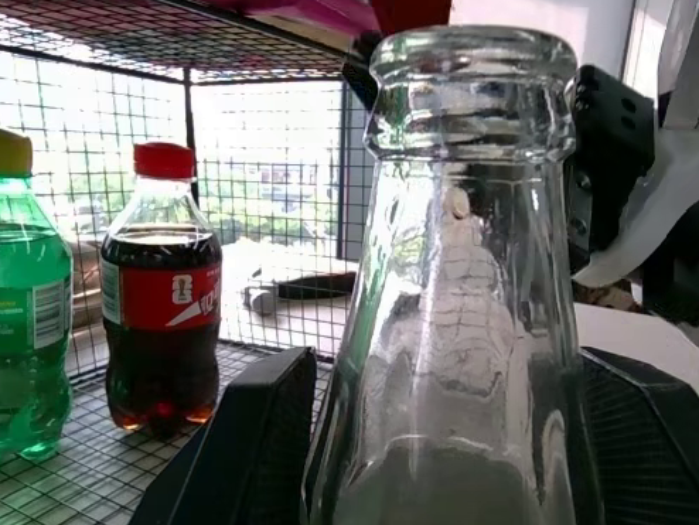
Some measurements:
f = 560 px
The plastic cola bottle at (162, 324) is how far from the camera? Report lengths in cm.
Around 29.6 centimeters

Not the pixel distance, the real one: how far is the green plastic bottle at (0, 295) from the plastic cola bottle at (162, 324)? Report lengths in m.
Around 0.074 meters

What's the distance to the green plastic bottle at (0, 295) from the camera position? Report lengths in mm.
Around 246 millimeters

